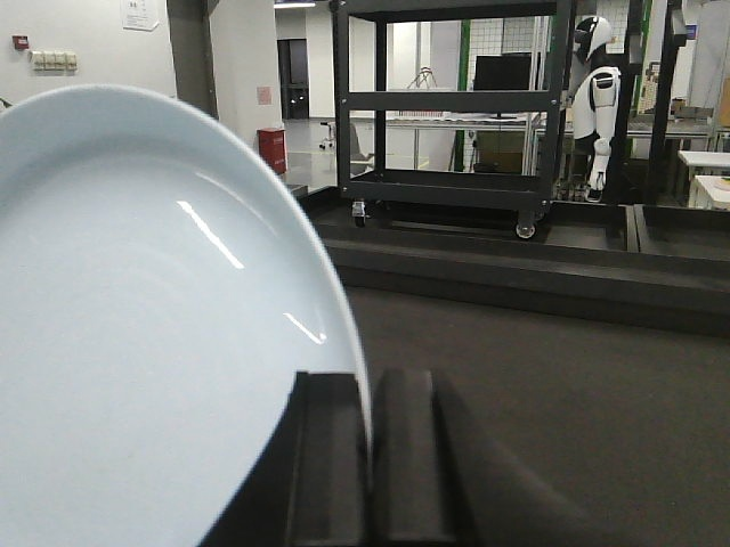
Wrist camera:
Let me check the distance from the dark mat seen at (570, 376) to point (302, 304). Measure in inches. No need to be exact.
They're about 29 inches apart.
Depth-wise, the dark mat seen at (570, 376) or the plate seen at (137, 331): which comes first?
It's the plate.
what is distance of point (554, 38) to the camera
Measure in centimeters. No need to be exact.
Maybe 153 centimeters.
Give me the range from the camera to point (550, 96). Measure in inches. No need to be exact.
64 inches or so.
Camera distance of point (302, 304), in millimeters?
It's about 155 millimeters away.
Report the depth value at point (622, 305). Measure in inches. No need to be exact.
About 37 inches from the camera.
